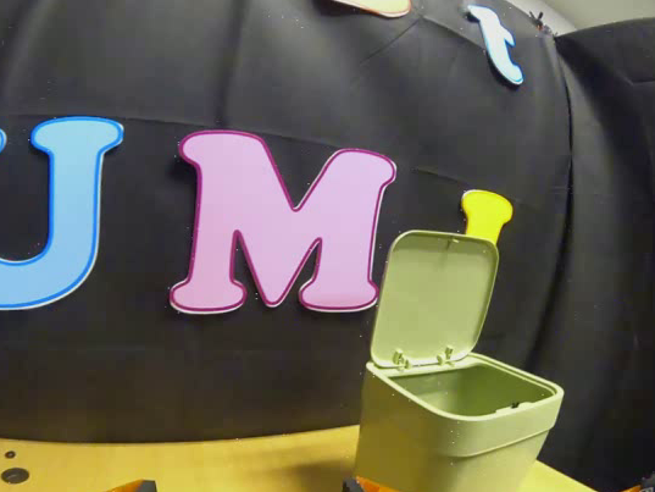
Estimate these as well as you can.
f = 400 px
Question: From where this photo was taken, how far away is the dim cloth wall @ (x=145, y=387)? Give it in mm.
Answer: 544 mm

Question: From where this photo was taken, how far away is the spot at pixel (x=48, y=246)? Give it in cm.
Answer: 43.0 cm

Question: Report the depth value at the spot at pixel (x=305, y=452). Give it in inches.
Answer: 25.4 in

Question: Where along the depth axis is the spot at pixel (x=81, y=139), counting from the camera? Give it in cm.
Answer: 43.5 cm

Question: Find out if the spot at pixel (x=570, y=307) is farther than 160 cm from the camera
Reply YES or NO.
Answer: NO

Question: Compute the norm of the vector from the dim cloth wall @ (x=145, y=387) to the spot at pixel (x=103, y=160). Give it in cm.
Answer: 41.2 cm

